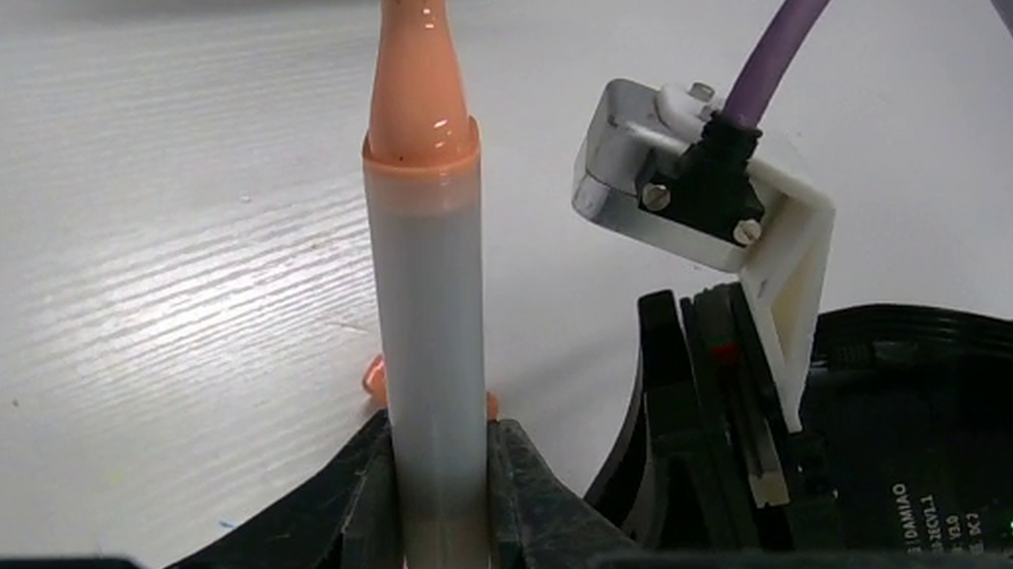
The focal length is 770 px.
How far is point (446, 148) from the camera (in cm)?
9.0
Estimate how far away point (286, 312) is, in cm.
25.9
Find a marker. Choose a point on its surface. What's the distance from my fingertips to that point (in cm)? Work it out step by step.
Where the fingertips would meet: pixel (448, 430), depth ≈ 14.9 cm
Marker: pixel (422, 148), depth ≈ 8.9 cm
Forward = object depth - fingertip depth = 8.9 - 14.9 = -6.0 cm
Right of the fingertips ≈ -0.1 cm
Down from the fingertips ≈ -3.9 cm
Total distance = sqrt(forward^2 + right^2 + down^2) = sqrt((-6.0)^2 + (-0.1)^2 + (-3.9)^2) = 7.2 cm
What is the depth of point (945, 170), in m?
0.46
